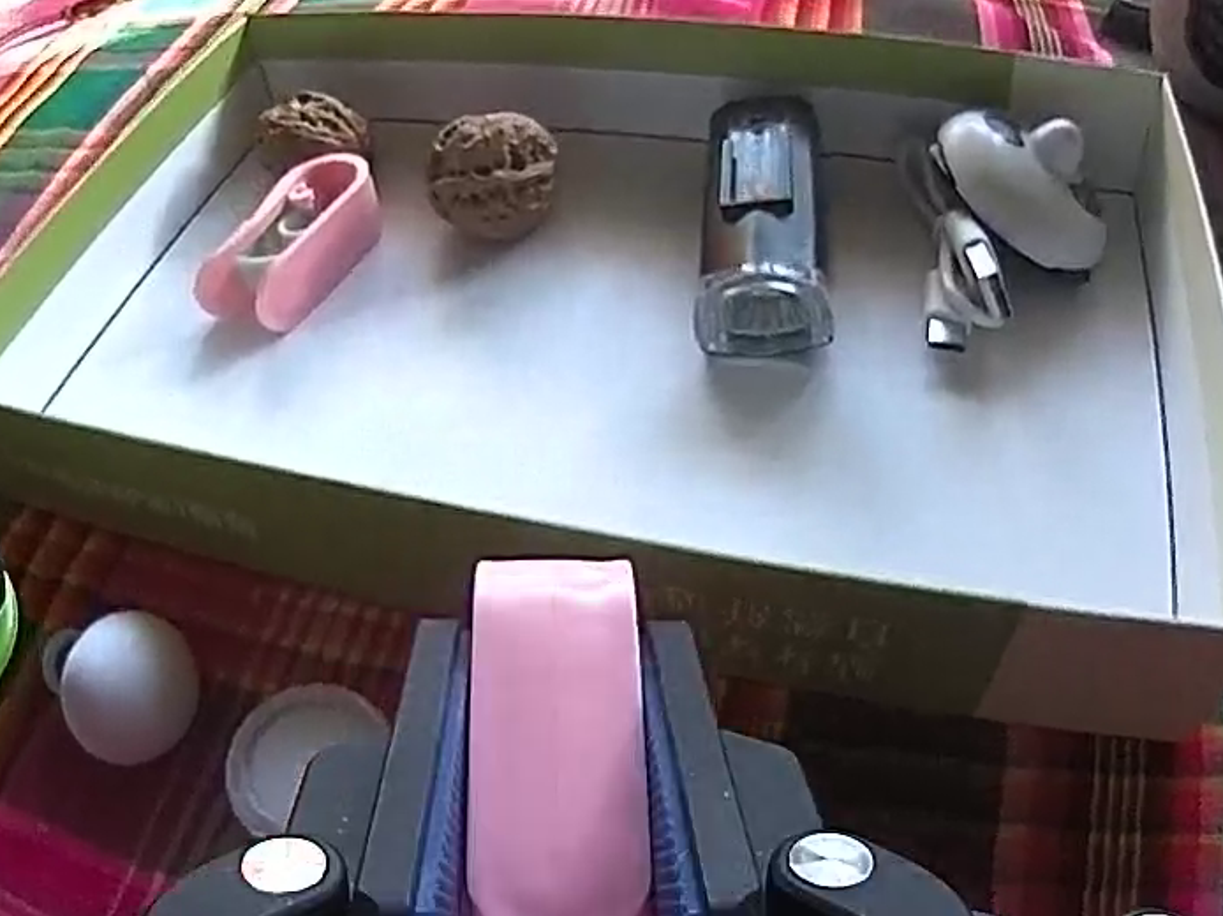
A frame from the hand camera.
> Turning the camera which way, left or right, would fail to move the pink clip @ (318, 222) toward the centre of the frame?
right
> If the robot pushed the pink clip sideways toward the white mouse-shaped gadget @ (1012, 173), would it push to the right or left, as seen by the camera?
right
